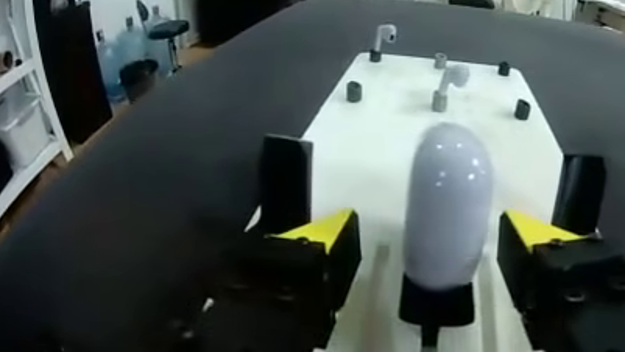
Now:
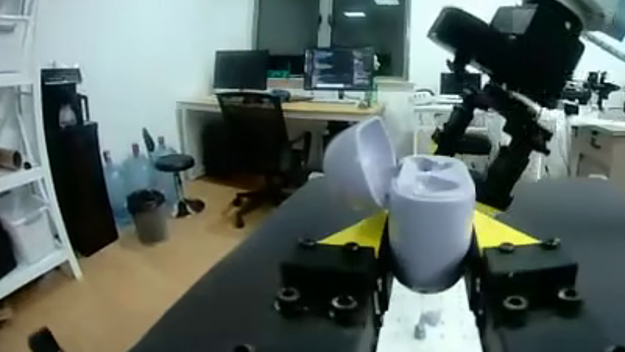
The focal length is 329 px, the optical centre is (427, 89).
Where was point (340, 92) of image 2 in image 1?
out of view
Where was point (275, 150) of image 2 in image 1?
[273, 4]
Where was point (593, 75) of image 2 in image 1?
out of view
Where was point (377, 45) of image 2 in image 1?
out of view
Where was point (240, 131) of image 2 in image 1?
out of view
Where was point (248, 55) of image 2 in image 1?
out of view
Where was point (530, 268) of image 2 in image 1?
on the gripper
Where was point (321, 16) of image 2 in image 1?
out of view
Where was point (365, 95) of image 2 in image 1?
out of view
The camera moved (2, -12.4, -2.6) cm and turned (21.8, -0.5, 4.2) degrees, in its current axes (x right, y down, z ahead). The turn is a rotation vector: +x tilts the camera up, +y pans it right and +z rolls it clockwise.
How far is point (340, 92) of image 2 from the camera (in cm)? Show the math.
Match in image 1: out of view, so can't triangulate
Depth ≈ 252.5 cm
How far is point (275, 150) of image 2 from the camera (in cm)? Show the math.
Match in image 1: (273, 4)
Lens distortion: too large to triangulate
Depth ≈ 179.2 cm
